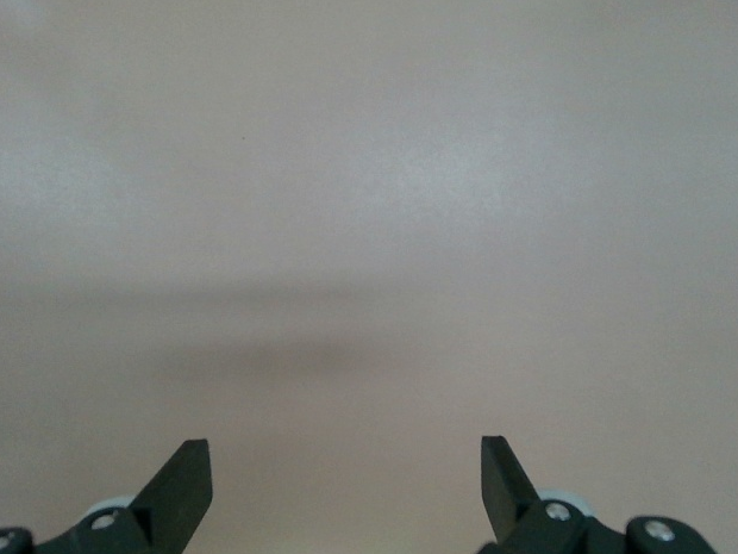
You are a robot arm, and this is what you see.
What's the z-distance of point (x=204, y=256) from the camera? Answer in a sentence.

Point (x=204, y=256) appears at a camera distance of 62.6 cm.

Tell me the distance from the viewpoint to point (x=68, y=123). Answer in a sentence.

Relative to the camera, point (x=68, y=123) sits at a depth of 60.5 cm.

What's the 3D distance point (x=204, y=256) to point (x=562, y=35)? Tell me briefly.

Straight-line distance, point (x=204, y=256) to point (x=562, y=35): 54.8 cm.

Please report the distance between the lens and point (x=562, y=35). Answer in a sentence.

Point (x=562, y=35) has a depth from the camera of 57.6 cm.

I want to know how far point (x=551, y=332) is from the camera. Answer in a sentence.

In camera coordinates, point (x=551, y=332) has a depth of 62.9 cm.

